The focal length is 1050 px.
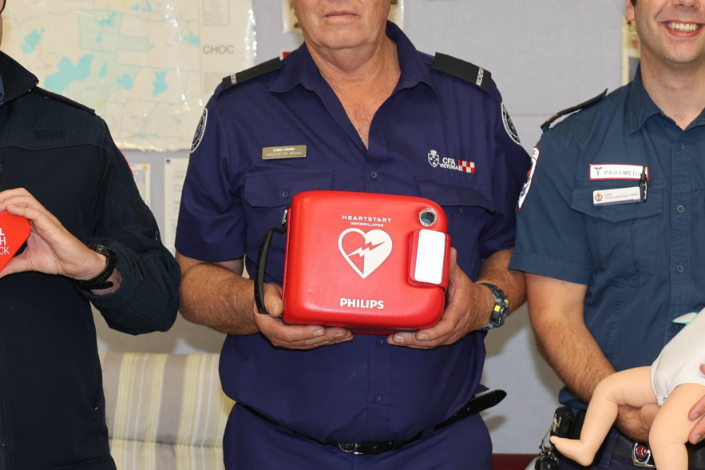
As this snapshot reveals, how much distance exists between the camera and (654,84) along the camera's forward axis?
2.06 m

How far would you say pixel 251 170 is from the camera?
2276 mm

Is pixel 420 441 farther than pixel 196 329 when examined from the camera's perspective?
No

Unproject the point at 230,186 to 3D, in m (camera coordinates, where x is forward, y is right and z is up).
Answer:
(2.32, -0.26, 0.10)

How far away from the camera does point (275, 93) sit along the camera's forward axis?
7.54 feet

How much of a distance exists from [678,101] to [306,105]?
30.6 inches

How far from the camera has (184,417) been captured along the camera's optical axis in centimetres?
330

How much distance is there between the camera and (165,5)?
3.64 m

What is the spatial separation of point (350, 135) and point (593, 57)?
154cm

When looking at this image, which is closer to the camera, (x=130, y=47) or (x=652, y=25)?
(x=652, y=25)

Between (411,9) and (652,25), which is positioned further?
(411,9)

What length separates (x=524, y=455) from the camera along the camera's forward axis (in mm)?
3291

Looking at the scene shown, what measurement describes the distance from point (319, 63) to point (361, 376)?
673 mm

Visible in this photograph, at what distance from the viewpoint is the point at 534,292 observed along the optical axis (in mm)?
2120

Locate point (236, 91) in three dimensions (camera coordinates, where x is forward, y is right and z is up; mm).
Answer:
(2337, -244, 309)

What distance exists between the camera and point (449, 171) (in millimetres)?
2246

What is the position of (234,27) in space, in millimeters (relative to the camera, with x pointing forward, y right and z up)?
(3619, -385, 692)

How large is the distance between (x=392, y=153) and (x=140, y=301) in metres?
0.59

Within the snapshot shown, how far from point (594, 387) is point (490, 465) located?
39 centimetres

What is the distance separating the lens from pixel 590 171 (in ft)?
6.76

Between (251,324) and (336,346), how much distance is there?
0.18 meters
